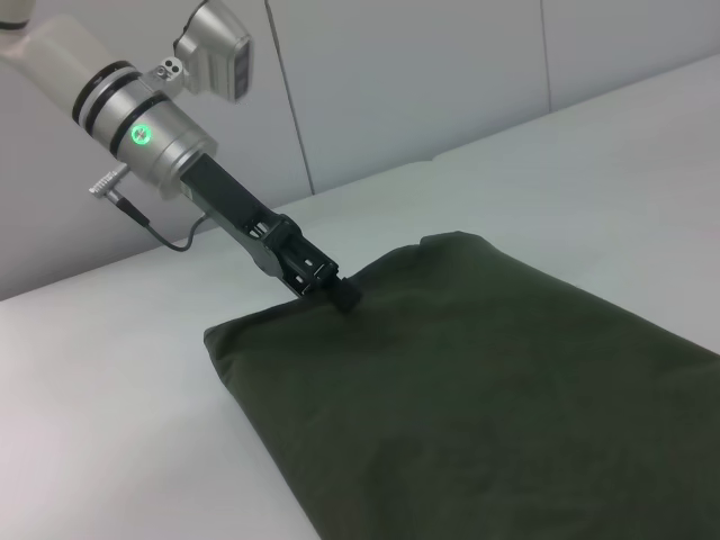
the spot at (x=264, y=299) depth beyond the spot at (x=172, y=438) = 168 millimetres
the spot at (x=275, y=498) range from camera = 362 millimetres
nearer to lens (the spot at (x=591, y=308) / the spot at (x=693, y=145)) = The spot at (x=591, y=308)
estimated depth of the spot at (x=639, y=450) = 333 millimetres
